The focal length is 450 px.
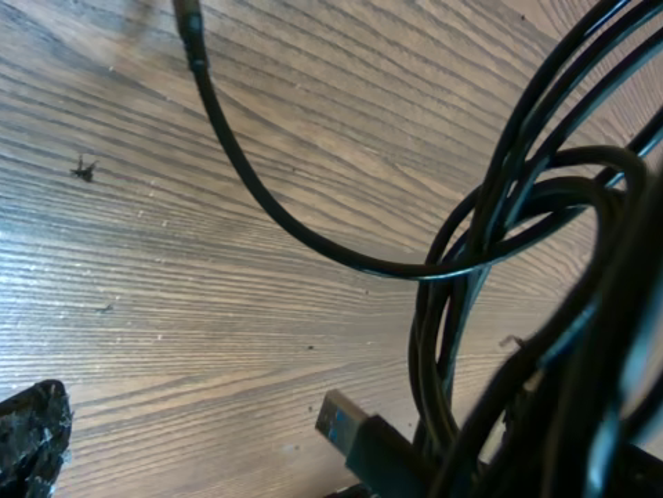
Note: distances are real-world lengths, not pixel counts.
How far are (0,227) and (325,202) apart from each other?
158 millimetres

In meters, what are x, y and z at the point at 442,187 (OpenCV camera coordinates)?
(0.078, -0.044, 0.326)

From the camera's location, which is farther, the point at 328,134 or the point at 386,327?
the point at 386,327

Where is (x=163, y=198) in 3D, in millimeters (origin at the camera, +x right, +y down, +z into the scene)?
(-74, -22, 193)

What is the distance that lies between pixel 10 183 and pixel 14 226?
18mm

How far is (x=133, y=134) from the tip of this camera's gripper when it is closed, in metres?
0.13

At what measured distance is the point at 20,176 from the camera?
15.2 centimetres

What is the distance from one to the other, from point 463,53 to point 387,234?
12.0cm

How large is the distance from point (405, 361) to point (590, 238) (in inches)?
12.81

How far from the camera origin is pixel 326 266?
0.29m

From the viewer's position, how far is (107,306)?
0.20 meters

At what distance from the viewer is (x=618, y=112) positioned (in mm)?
445

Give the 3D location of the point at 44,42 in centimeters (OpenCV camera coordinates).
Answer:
(-9.3, -6.7, 13.7)

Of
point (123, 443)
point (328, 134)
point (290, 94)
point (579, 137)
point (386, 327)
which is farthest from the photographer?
point (579, 137)

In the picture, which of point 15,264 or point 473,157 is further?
point 473,157

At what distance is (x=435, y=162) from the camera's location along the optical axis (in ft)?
1.00

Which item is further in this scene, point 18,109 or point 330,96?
point 330,96

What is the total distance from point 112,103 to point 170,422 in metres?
0.20

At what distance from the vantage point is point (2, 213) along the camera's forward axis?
6.08 inches

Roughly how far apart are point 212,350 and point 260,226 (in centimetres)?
8.5

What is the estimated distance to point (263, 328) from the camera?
28.4 centimetres

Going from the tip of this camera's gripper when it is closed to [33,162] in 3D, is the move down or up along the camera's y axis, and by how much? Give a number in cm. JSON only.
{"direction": "up", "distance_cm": 6.5}

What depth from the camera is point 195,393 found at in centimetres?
27.6

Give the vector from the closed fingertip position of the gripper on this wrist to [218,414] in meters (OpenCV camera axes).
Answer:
(-0.069, 0.080, 0.208)

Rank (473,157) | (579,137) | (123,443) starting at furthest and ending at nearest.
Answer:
(579,137)
(473,157)
(123,443)

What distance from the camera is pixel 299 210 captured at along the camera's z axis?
9.81 inches

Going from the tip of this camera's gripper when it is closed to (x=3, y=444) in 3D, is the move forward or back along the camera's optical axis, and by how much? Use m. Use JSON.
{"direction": "back", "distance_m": 0.026}
